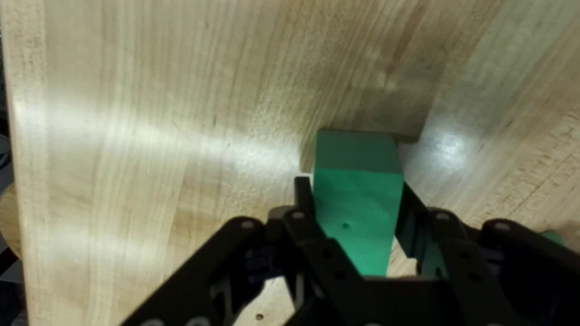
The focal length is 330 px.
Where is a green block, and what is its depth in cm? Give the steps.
Position in the image: (355, 205)
Edge pixels: (313, 199), (399, 206)
Apparent span = √((399 - 313)² + (206 - 199)²) = 86 px
Actual span ≈ 3.6 cm
Depth = focal length × actual span / apparent span = 330 × 3.6 / 86 = 13.8 cm
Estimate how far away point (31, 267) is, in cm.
25.9
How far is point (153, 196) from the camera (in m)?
0.208
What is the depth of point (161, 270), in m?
0.244
